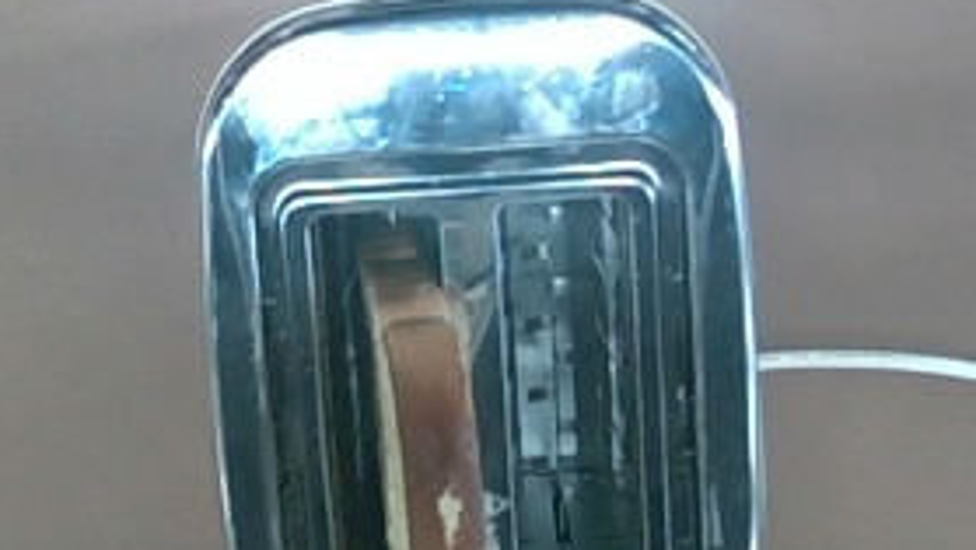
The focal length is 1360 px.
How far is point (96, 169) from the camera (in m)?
0.560
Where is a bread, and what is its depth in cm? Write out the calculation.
Pixel: (421, 324)
Edge pixels: (383, 467), (477, 457)
Size in pixels = √((477 − 383)² + (467 − 457)²) = 95 px
Actual size ≈ 2.3 cm
Depth = focal length × actual size ÷ size in pixels = 1360 × 2.3 ÷ 95 = 32.9 cm
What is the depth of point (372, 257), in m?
0.389
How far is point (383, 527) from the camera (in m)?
0.398
